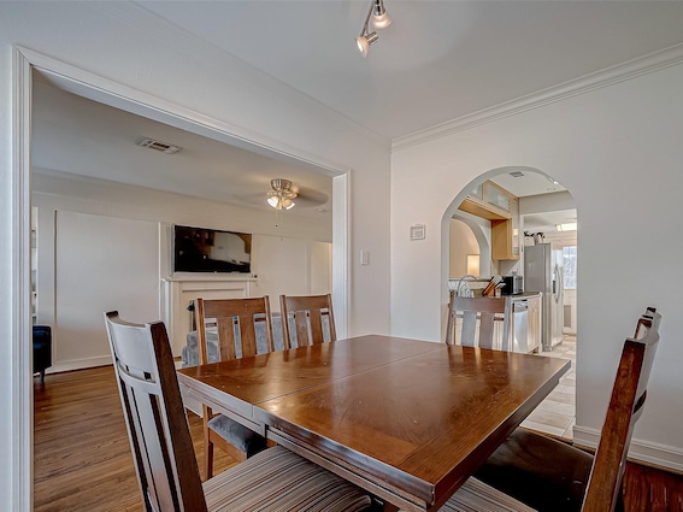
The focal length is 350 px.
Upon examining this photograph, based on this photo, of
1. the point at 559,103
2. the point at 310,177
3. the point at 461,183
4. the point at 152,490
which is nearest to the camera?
the point at 152,490

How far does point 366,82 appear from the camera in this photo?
93.3 inches

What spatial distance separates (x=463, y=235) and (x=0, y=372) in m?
5.60

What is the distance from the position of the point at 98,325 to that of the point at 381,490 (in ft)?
17.0

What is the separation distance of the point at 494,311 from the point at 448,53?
1.53m

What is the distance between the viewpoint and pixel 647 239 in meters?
2.10

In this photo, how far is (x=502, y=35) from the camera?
190 cm

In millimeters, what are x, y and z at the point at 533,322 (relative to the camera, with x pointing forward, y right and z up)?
(4761, 2663, -920)

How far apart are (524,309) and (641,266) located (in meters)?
2.33

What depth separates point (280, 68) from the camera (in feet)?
7.36

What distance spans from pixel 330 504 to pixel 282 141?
6.92 ft

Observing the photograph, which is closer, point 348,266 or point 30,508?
point 30,508

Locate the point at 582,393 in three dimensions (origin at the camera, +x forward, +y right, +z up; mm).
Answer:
(2269, 1603, -913)

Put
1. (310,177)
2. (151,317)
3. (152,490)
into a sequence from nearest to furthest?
(152,490)
(310,177)
(151,317)

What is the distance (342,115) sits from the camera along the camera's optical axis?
2.85 meters

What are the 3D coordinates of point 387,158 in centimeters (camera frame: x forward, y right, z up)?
(338, 45, 95)

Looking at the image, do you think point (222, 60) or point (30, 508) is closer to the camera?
point (30, 508)

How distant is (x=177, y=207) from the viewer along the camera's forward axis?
5434 mm

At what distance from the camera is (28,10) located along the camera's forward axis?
1477 mm

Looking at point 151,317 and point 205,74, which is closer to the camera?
point 205,74

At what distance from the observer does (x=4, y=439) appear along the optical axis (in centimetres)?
135

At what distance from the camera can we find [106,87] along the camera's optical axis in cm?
166

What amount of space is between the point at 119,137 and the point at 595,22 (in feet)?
12.0
